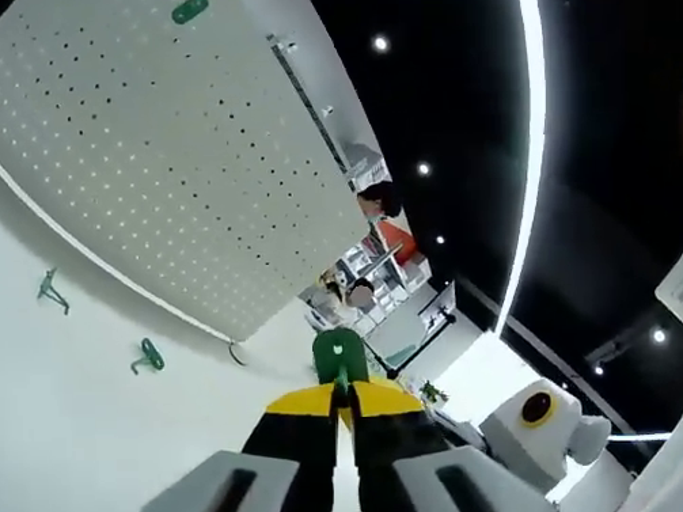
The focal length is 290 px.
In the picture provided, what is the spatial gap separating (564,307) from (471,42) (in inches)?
135.82

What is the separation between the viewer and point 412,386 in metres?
3.185

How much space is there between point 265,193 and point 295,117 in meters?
0.119

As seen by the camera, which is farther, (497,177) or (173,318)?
(497,177)

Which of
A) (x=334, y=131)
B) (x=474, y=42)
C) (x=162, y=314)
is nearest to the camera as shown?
(x=162, y=314)

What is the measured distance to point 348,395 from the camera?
4.43 inches

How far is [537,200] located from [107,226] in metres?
2.515

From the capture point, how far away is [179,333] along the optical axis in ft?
1.299

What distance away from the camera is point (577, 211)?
2045 millimetres

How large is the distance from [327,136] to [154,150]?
2.459 meters

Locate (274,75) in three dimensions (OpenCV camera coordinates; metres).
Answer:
(-0.085, -0.232, 0.309)

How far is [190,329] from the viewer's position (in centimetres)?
43.6

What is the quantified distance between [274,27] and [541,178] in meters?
2.658

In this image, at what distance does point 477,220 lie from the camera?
356.6 centimetres

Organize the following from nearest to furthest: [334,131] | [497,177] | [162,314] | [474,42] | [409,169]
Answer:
[162,314]
[474,42]
[497,177]
[334,131]
[409,169]

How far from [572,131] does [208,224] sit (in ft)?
8.434

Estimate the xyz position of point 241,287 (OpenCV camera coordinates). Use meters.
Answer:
(-0.175, 0.055, 0.477)

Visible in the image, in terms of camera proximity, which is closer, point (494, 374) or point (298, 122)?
point (298, 122)

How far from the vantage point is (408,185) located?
13.652 feet

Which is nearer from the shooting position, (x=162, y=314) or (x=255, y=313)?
(x=162, y=314)

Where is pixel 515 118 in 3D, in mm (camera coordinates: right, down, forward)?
(1578, -1228, 2026)

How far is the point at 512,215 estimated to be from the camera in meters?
2.924

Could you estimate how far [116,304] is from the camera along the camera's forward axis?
0.955 feet
